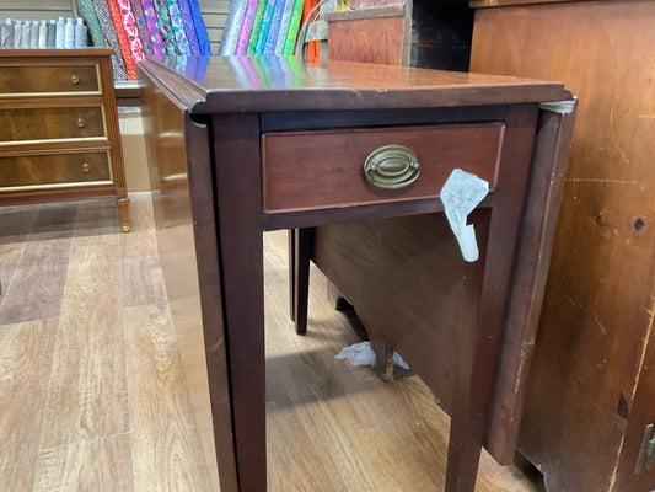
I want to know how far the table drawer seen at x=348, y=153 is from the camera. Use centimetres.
roughly 115.1 centimetres
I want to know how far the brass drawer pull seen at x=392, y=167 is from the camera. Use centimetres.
roughly 117.5 centimetres
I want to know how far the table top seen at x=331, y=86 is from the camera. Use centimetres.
roughly 112.9 centimetres
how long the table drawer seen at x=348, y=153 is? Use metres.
roughly 0.344 metres
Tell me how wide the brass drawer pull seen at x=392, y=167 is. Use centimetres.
roughly 8.1 centimetres
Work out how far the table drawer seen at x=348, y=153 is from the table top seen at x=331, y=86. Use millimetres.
roughly 97 millimetres
